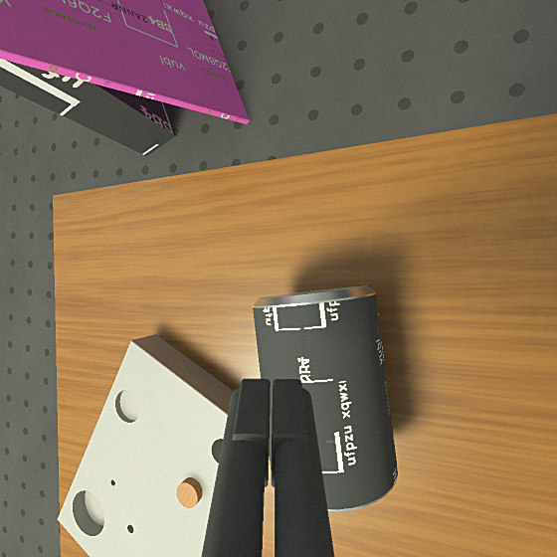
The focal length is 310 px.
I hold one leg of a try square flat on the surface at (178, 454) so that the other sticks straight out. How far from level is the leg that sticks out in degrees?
90
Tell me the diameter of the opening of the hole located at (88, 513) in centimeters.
3.9
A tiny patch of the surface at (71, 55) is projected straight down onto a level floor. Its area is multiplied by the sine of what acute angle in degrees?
24
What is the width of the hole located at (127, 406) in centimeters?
2.7
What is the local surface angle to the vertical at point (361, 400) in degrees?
46
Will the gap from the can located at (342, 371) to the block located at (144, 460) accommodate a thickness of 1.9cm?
no
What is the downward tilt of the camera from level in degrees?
70
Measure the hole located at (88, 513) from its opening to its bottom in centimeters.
1.2
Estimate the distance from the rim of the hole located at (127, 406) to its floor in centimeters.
0.5
